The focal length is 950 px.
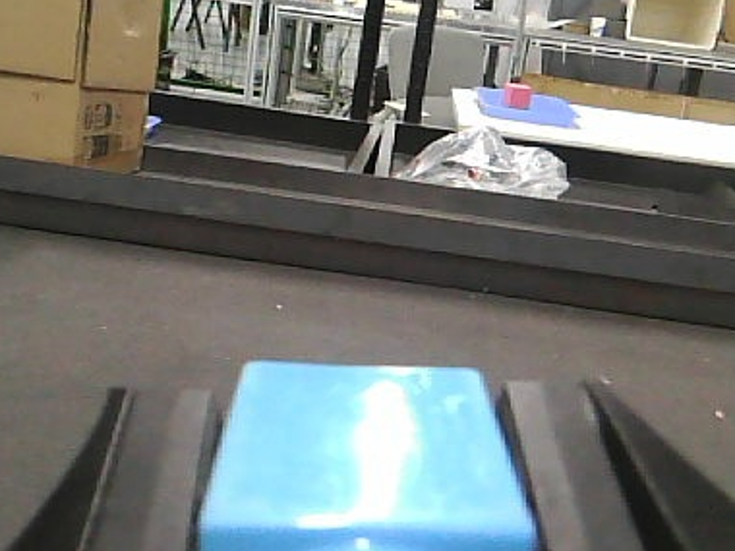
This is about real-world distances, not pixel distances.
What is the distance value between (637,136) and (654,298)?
125.0cm

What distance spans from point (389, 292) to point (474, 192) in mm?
278

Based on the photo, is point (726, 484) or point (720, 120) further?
point (720, 120)

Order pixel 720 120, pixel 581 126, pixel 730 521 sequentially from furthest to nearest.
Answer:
pixel 720 120
pixel 581 126
pixel 730 521

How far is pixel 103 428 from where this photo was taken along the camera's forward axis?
105 millimetres

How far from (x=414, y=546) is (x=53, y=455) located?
597 mm

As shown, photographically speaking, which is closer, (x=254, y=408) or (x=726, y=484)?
(x=254, y=408)

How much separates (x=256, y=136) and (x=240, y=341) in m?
1.00

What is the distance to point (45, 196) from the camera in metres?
1.00

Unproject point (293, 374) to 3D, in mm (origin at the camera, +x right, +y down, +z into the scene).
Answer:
(-8, 11, 110)

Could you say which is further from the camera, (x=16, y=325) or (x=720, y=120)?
(x=720, y=120)

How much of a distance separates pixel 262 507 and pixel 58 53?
38.32 inches

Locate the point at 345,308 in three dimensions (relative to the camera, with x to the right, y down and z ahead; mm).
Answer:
(-21, 31, 922)

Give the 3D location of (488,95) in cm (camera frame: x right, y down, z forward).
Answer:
(29.5, -43.9, 231.7)

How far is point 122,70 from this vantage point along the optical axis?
1093mm

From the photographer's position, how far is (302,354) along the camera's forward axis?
825 millimetres

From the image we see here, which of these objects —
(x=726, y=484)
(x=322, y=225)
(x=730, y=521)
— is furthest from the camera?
(x=322, y=225)

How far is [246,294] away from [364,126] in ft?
2.97

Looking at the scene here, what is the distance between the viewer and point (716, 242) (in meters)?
1.21

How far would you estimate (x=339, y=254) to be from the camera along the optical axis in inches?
39.46

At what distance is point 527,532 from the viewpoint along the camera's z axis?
87 millimetres

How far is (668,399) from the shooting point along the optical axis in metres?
0.84

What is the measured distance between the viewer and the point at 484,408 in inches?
4.15
